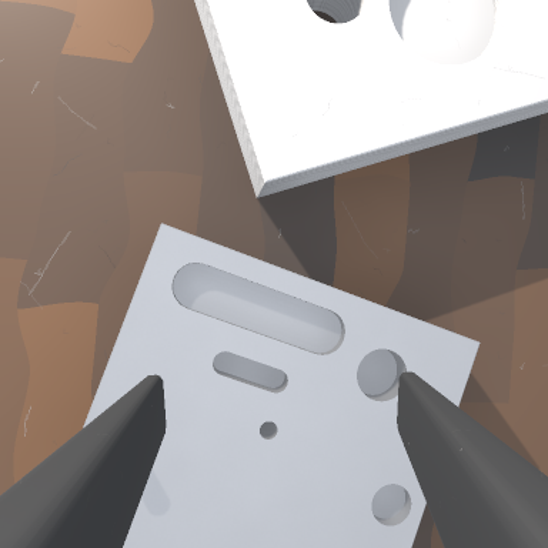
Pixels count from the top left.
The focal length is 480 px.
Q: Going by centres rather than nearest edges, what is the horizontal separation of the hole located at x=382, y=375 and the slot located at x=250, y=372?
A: Approximately 4.8 centimeters.
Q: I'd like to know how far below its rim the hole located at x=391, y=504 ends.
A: Approximately 0.5 centimeters.
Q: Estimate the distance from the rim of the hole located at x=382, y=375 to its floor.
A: Approximately 1.0 centimeters.
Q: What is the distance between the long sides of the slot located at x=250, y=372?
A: Approximately 0.9 centimeters.
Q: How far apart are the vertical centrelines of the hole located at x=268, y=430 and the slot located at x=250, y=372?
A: Approximately 2.2 centimeters.
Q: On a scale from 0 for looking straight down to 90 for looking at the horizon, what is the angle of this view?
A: Approximately 7°.
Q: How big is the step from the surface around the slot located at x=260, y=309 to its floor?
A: Approximately 0.5 centimeters.
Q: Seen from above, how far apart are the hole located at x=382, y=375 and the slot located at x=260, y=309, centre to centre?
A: Approximately 5.1 centimeters.
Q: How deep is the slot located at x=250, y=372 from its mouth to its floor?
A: Approximately 0.8 centimeters.
